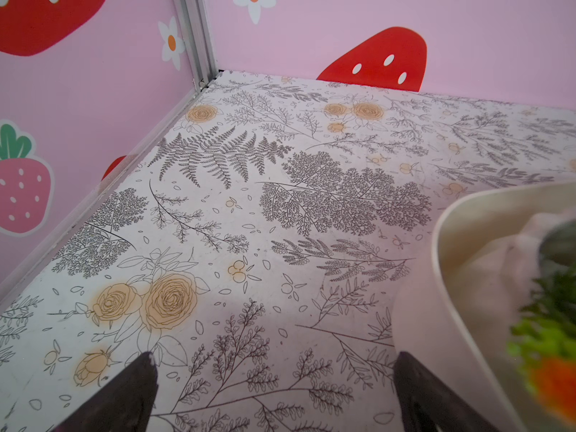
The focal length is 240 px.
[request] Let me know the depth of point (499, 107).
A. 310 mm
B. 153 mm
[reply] A
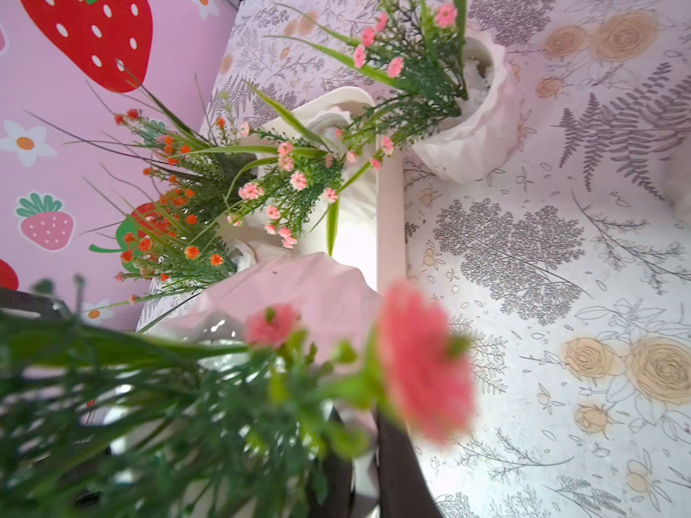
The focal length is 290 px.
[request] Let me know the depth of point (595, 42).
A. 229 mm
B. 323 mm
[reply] A
